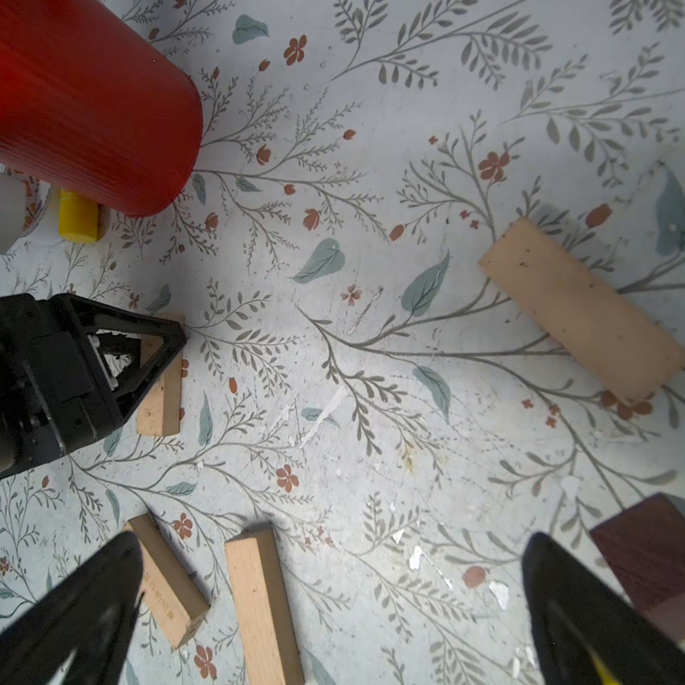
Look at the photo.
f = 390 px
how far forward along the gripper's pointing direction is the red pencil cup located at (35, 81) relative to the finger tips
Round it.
About 16 centimetres, forward only.
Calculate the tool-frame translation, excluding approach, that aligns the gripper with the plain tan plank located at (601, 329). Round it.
Needs 10 centimetres right and 3 centimetres up to point at the plain tan plank located at (601, 329).
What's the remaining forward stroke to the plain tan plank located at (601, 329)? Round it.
Around 7 centimetres forward.
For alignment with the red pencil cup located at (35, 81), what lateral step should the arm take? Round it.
Best guess: 14 centimetres left.
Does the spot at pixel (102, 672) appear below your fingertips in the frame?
Yes.
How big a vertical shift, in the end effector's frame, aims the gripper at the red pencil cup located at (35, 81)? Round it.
Around 11 centimetres up, I think.
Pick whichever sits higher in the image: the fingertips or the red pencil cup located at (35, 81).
The red pencil cup located at (35, 81) is higher in the image.
